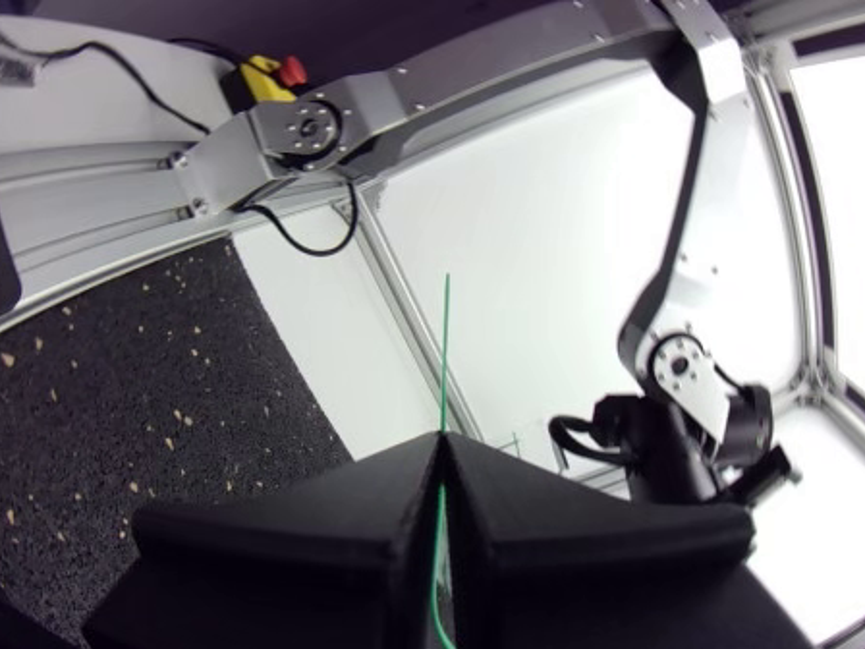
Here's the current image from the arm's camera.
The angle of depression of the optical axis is 11°.
